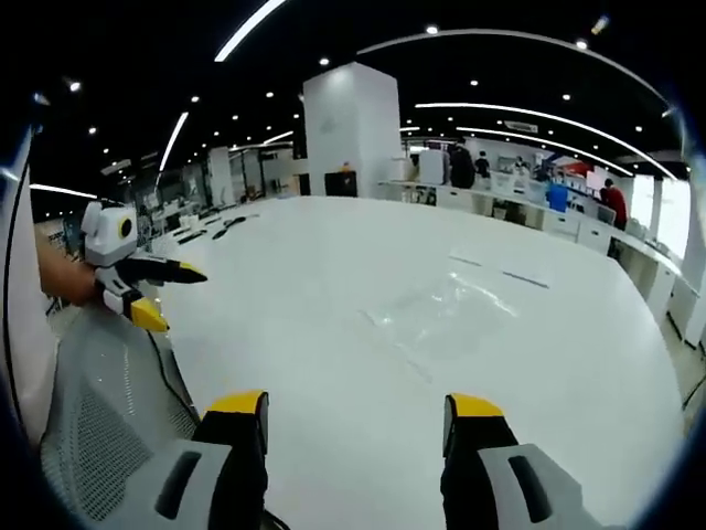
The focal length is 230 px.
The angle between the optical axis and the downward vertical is 66°.
